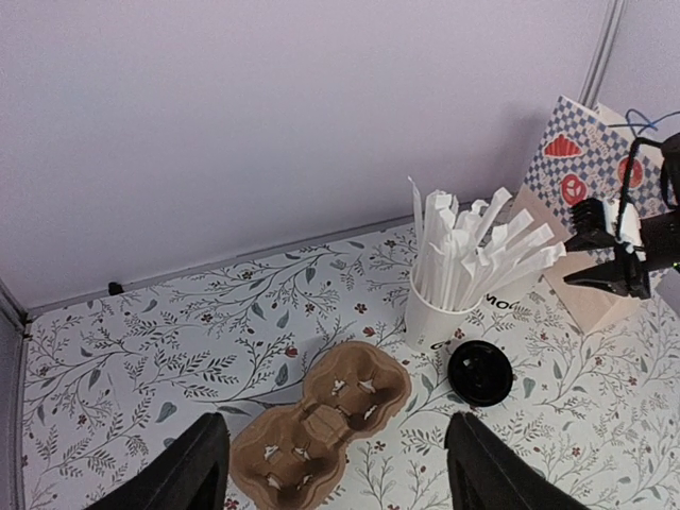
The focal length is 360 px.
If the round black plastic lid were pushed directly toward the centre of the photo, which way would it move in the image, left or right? Left
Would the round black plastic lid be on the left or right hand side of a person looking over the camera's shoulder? Right
